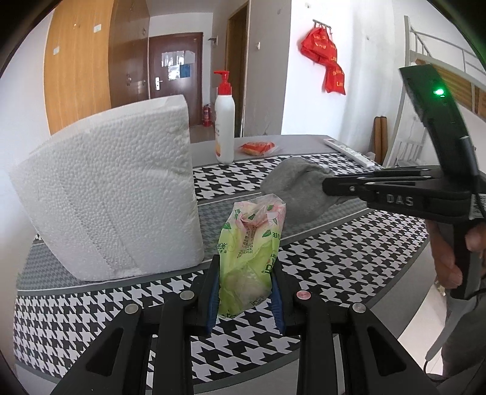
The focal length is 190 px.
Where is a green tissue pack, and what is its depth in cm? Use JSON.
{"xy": [249, 258], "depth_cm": 9.9}
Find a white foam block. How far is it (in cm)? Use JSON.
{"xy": [115, 200], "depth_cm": 14.4}
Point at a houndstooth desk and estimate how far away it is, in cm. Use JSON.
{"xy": [349, 261], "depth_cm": 22.1}
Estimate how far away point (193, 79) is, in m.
2.837
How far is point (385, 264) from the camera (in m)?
0.214
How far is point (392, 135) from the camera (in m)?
1.007
